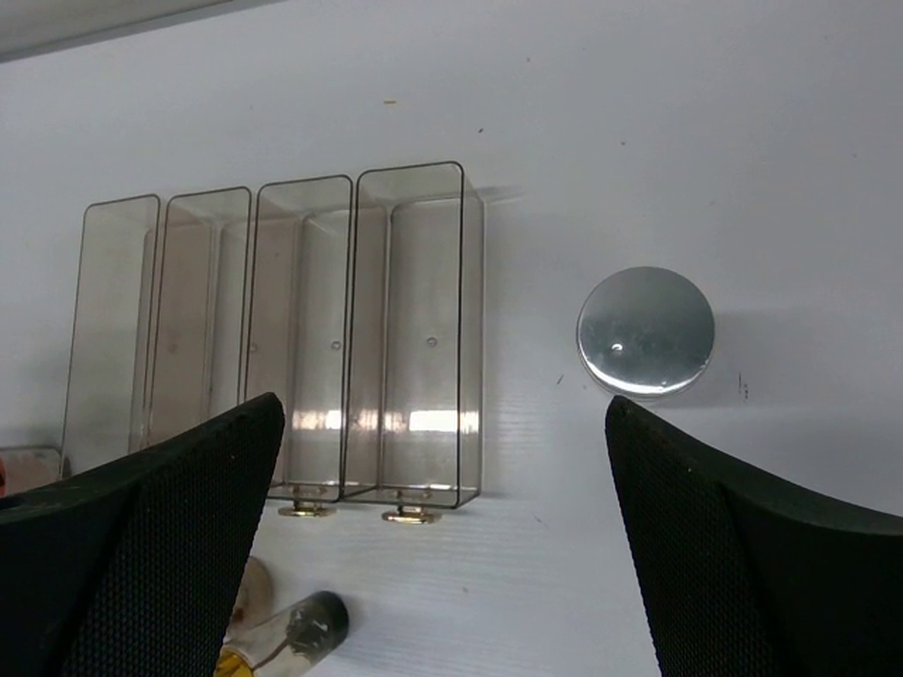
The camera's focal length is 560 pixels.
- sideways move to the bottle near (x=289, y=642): left: 0.10 m
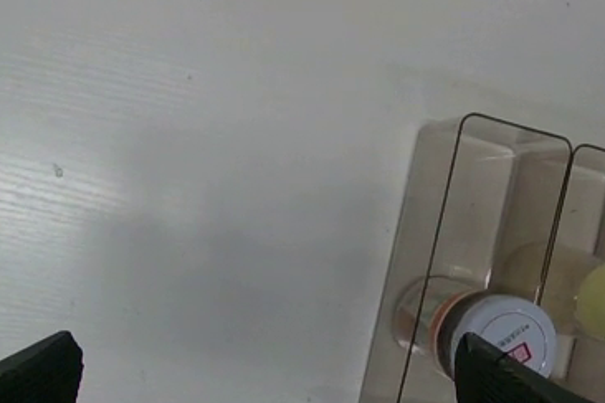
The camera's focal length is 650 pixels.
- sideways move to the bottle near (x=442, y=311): right: 0.10 m
